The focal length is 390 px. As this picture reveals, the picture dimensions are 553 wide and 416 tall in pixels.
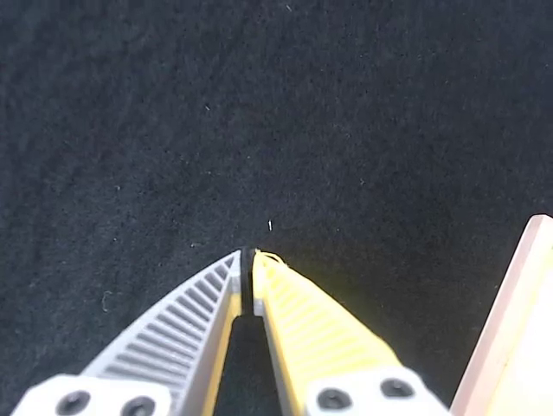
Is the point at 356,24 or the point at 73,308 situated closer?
the point at 73,308

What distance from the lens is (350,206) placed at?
175 mm

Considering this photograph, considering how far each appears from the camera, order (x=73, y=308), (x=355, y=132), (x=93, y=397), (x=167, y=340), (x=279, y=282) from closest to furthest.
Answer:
1. (x=93, y=397)
2. (x=167, y=340)
3. (x=279, y=282)
4. (x=73, y=308)
5. (x=355, y=132)

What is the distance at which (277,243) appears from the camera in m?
0.17

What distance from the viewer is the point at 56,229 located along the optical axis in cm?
15.2

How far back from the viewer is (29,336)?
146mm

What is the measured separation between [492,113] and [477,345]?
0.11m

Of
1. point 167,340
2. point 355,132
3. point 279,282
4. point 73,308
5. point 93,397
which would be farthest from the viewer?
point 355,132

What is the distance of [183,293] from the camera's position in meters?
0.11

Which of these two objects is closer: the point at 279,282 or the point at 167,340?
the point at 167,340

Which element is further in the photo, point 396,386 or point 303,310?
point 303,310

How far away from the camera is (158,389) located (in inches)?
2.91

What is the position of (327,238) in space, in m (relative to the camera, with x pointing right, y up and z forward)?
(0.022, -0.013, 0.172)

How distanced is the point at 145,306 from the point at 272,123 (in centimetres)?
9.2

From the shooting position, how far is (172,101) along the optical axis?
16.5 centimetres

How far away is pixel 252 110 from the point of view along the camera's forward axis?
171 mm

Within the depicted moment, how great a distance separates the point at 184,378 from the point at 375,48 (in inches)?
6.44

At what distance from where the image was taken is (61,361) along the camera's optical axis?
147 millimetres

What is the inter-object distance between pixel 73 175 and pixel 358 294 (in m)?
0.13

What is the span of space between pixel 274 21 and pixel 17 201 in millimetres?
131

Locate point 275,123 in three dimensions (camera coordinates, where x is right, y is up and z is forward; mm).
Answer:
(0, 37, 173)

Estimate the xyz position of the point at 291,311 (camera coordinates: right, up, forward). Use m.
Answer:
(0.004, -0.028, 0.109)
